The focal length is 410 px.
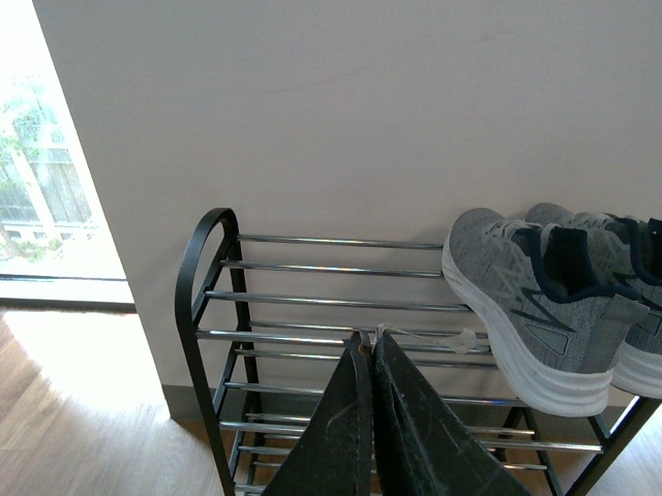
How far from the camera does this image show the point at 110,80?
467 millimetres

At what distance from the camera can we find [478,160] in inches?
19.80

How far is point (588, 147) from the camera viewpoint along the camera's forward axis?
1.610 ft

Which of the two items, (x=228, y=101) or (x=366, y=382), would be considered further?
(x=228, y=101)

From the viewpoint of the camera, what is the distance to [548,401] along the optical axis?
0.310 m

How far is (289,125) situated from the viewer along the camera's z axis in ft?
1.609

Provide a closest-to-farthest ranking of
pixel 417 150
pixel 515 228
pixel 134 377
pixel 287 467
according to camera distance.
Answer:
pixel 287 467 → pixel 515 228 → pixel 417 150 → pixel 134 377

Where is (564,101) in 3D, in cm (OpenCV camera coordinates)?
(26.5, -17.2, 46.2)

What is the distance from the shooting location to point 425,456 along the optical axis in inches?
2.42

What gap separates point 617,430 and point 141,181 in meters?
0.657

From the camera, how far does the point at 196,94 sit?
1.557 feet

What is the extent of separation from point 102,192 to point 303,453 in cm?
58.3

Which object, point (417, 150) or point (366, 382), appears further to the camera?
point (417, 150)

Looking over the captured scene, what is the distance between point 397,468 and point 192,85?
1.604 ft

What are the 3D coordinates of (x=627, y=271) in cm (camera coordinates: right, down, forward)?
(25.2, 1.5, 34.7)

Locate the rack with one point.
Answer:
(310, 299)

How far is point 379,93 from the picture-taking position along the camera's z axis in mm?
464

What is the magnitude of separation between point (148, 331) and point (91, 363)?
54.4 cm
